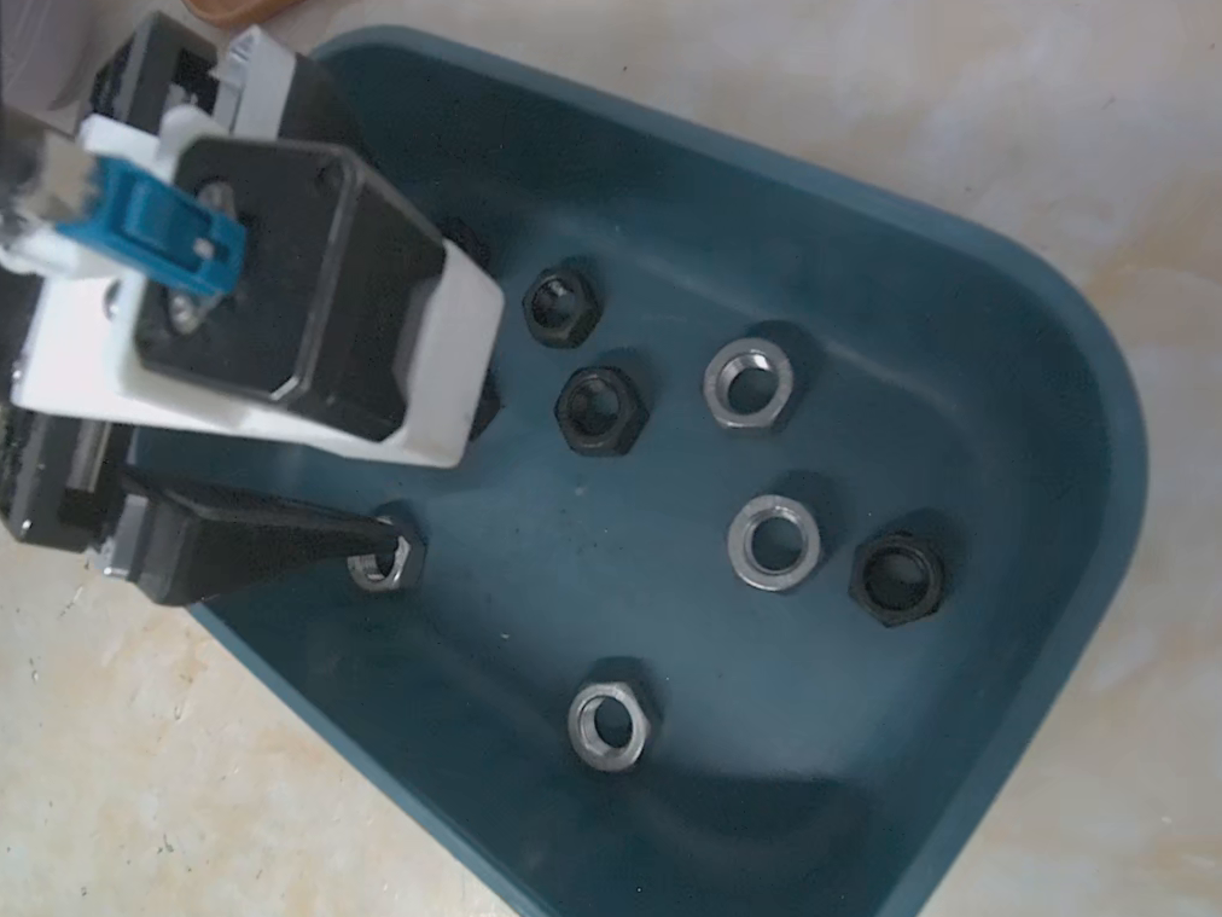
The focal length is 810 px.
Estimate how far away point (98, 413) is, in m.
0.144
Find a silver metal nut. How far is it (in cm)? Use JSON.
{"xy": [749, 354], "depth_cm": 22.1}
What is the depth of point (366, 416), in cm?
12.1
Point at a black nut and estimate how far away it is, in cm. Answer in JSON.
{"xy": [604, 410], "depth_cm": 24.3}
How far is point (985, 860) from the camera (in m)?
0.199
